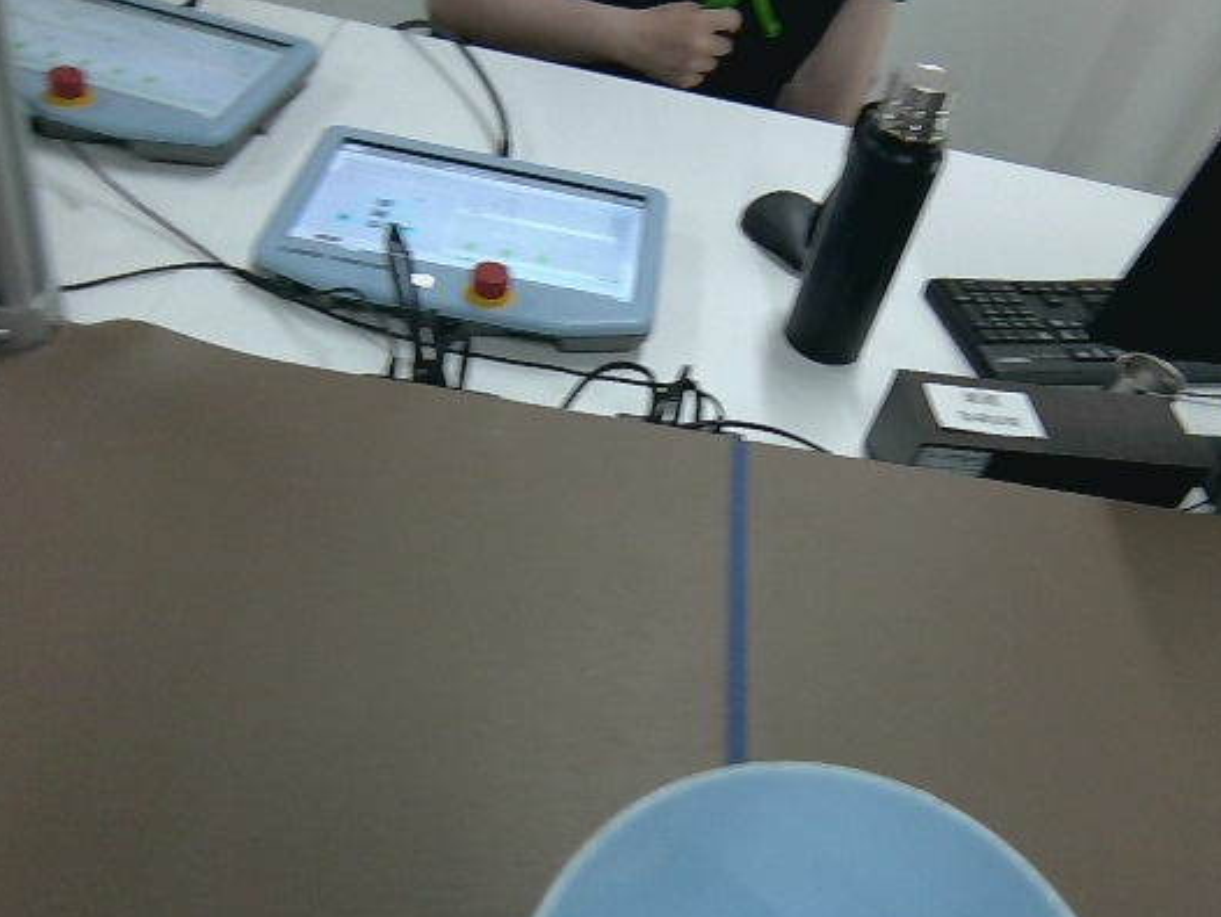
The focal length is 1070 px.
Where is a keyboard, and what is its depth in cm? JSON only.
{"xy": [1020, 330], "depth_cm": 93.1}
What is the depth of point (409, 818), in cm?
41.7
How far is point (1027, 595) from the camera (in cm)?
58.0
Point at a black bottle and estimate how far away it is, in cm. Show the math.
Position in the image: (894, 152)
Endpoints: (807, 357), (932, 65)
Size in pixels = √((932 - 807)² + (357 - 65)²) = 318 px
Real size ≈ 23.1 cm
Distance from the camera = focal length · real size / size in pixels = 1070 · 23.1 / 318 = 77.7 cm
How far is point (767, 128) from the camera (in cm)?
113.7
